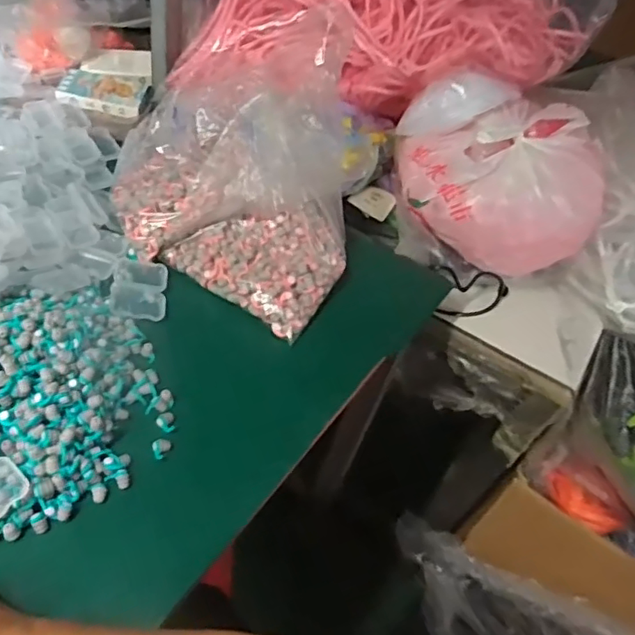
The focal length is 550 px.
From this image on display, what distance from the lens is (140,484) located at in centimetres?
43.8

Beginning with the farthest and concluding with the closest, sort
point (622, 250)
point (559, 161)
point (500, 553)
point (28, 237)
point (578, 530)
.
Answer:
point (500, 553)
point (578, 530)
point (622, 250)
point (559, 161)
point (28, 237)

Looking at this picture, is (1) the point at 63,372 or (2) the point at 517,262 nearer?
(1) the point at 63,372

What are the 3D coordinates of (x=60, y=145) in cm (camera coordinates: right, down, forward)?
(-33.8, -22.7, 67.8)

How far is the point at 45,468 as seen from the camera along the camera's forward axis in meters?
0.405

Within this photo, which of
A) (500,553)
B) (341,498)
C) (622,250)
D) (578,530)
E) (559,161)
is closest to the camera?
(559,161)

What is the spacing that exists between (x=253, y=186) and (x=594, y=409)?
1.839ft

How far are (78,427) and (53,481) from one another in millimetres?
45

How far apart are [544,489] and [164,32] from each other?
0.846 m

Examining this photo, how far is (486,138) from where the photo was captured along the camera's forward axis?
681 millimetres

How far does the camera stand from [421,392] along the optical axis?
877 mm

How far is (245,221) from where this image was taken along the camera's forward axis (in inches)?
24.82

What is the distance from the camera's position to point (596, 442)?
33.20 inches

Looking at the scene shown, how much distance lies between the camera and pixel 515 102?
74.9 cm

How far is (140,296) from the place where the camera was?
0.567 metres

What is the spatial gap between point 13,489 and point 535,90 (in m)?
0.810

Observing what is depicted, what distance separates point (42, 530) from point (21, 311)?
0.186 meters

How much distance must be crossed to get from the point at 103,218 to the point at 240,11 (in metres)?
0.320

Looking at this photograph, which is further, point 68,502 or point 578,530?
point 578,530

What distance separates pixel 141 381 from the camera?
1.629ft

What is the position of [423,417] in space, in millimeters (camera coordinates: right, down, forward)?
(190, 188, 1102)

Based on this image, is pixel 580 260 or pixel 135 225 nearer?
pixel 135 225

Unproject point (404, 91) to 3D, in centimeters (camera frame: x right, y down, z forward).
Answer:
(11.4, -31.4, 79.2)
